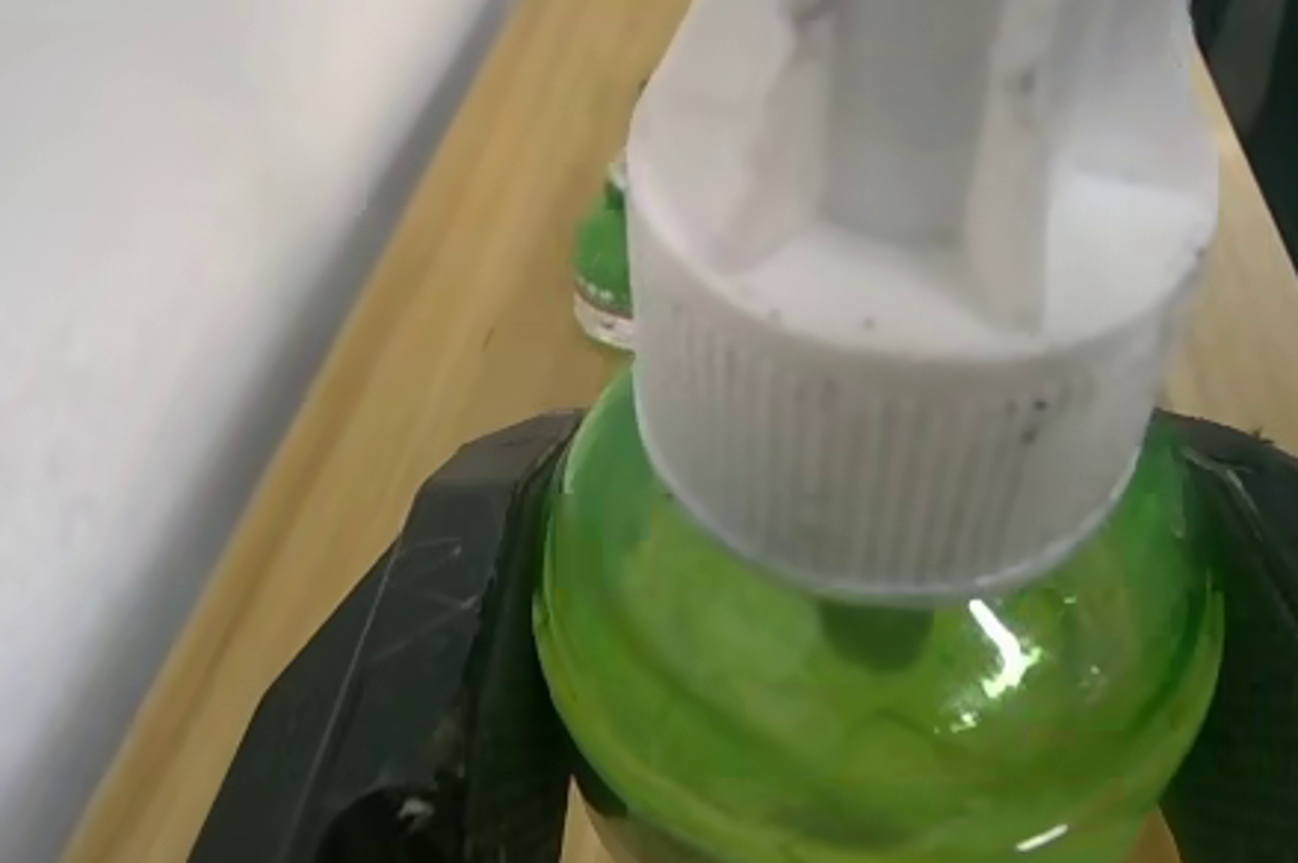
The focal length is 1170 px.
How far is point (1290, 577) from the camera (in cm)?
6.5
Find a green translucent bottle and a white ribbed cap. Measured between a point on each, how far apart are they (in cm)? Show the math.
Green translucent bottle: pixel (873, 796), depth: about 6.2 cm
White ribbed cap: pixel (926, 175), depth: about 5.4 cm
Offset across the image: about 3.2 cm
Depth offset = 6.2 - 5.4 = 0.8 cm
Total distance = sqrt(offset across the image^2 + depth offset^2) = sqrt(3.2^2 + 0.8^2) = 3.3 cm
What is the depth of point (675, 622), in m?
0.064
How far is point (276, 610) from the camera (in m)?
0.277
